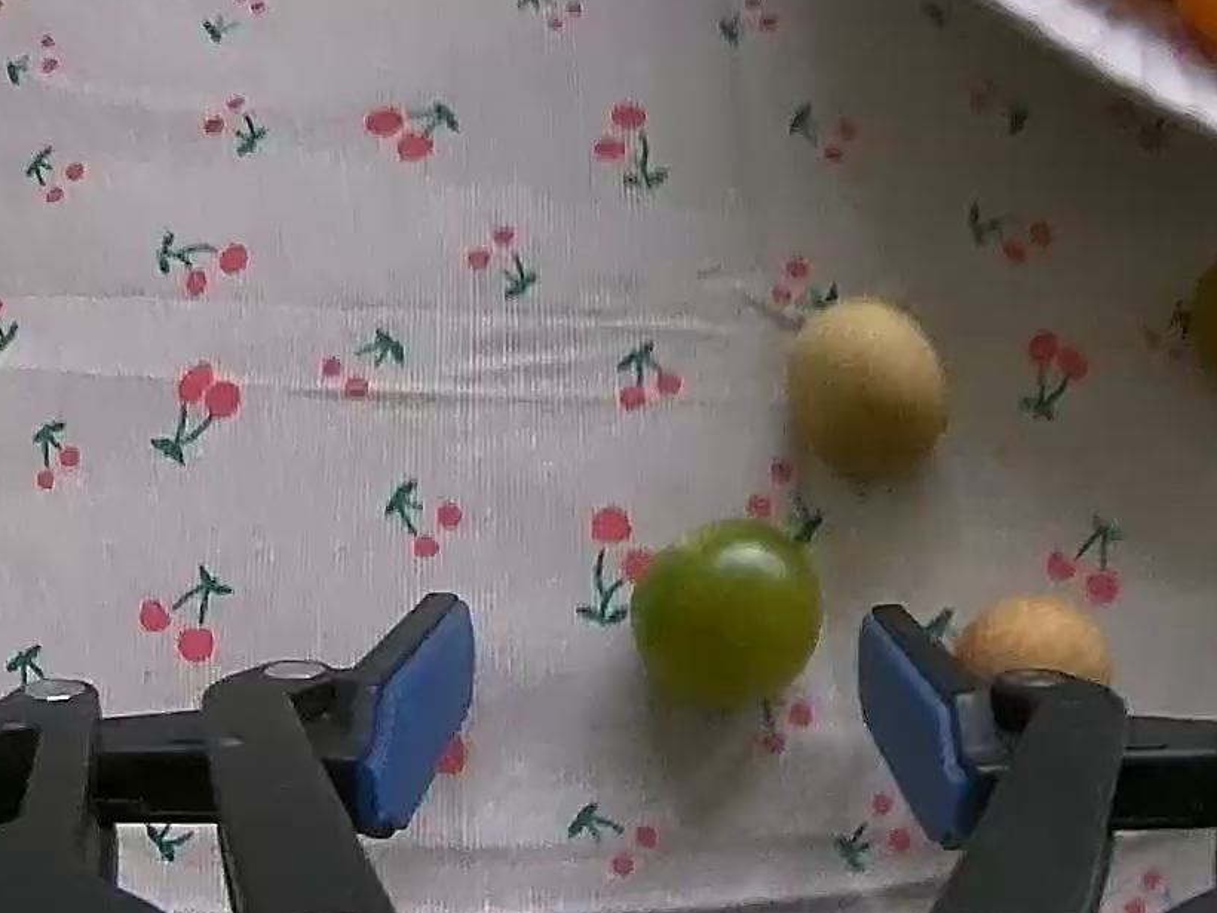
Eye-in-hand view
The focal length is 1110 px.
**Question:** If you average the pixel positions of the green fruit seen at (727,613) and the small tan fruit seen at (1035,640), is the result to the left or right of the small tan fruit seen at (1035,640)?
a) left
b) right
**Answer:** a

**Question:** If the arm must stay on the far side of the green fruit seen at (727,613) from the small tan fruit seen at (1035,640), which side of the green fruit seen at (727,613) should it be on, right or left?
a) right
b) left
**Answer:** b

